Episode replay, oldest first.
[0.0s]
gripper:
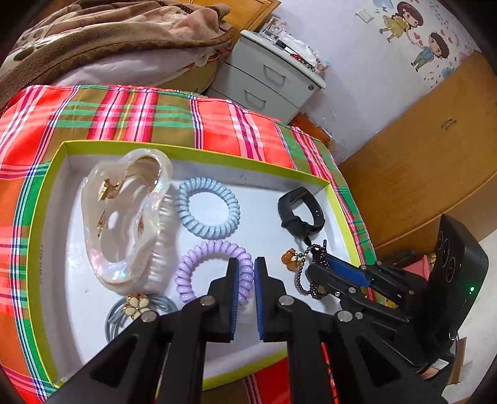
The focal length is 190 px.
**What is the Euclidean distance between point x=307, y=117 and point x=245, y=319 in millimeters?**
1122 mm.

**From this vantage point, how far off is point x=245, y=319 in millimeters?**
127 mm.

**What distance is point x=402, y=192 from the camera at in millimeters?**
711 mm.

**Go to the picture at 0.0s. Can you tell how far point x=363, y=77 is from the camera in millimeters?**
800 mm.

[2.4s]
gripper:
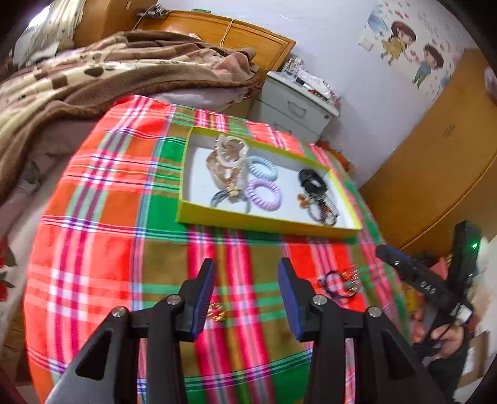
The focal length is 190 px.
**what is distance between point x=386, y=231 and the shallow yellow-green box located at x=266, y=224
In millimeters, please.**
1038 mm.

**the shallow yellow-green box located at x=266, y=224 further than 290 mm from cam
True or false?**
False.

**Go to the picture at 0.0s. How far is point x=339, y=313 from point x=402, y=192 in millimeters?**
995 mm.

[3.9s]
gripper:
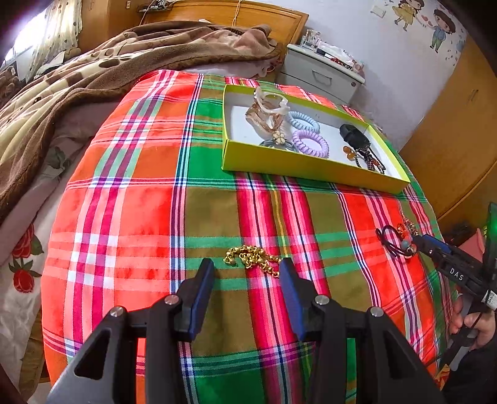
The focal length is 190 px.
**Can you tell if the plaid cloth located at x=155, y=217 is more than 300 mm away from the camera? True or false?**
False.

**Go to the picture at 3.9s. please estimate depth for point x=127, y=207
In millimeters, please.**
131 mm.

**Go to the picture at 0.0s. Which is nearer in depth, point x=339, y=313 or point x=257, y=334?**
Point x=339, y=313.

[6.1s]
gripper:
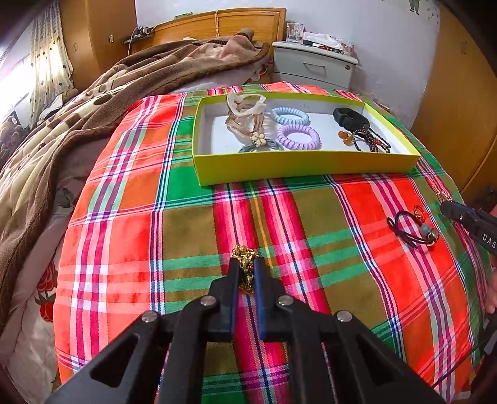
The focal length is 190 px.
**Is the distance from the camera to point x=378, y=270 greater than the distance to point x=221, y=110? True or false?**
False.

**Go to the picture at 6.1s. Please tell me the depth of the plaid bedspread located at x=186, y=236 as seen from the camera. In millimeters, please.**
140 mm.

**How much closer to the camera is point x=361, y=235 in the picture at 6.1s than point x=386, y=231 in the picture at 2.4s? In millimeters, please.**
742 mm.

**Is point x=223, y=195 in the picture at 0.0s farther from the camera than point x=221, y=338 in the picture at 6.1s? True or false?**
True.

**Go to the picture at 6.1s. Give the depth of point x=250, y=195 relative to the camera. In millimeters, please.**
164 mm.

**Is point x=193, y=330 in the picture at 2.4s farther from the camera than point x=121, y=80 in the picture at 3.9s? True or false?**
False.

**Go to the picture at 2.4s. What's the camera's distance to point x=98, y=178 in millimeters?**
175 mm.

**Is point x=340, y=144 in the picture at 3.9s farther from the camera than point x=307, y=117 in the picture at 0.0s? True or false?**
False.

